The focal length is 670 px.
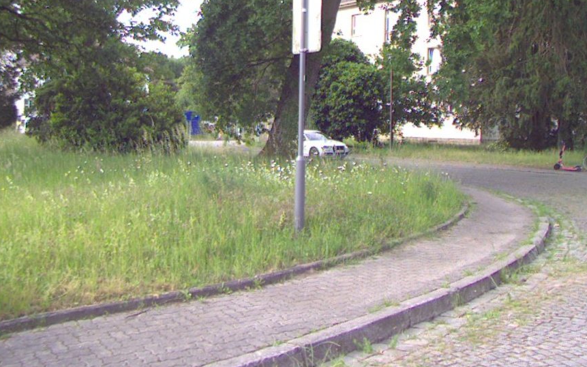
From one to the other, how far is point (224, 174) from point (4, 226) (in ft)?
9.70

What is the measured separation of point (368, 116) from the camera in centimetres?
4119

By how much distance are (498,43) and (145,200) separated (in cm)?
3127

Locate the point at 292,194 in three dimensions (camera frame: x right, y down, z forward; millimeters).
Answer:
(-21, 118, 7802)

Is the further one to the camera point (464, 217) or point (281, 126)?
point (281, 126)

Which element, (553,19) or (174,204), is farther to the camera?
(553,19)

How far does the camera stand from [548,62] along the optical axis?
34.4m

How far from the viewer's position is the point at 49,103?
29878 millimetres

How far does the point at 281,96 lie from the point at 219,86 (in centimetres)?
271

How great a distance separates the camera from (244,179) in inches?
362

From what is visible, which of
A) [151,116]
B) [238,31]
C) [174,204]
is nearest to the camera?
[174,204]

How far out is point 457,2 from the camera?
56.5 feet

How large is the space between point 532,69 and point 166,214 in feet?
101

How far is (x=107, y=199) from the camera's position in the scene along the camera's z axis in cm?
722

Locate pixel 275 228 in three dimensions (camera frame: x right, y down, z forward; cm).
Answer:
(-23, 49, 780)

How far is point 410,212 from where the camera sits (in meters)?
9.78

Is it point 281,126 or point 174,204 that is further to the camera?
point 281,126

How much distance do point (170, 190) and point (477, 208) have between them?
6721 mm

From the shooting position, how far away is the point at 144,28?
152 feet

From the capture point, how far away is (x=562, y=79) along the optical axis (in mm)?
34585

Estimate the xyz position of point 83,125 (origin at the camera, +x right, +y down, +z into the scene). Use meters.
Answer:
(-8.25, -2.15, 25.51)

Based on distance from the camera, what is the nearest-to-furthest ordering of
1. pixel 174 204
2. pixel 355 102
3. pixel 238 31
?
1. pixel 174 204
2. pixel 238 31
3. pixel 355 102

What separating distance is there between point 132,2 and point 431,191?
31.2 m
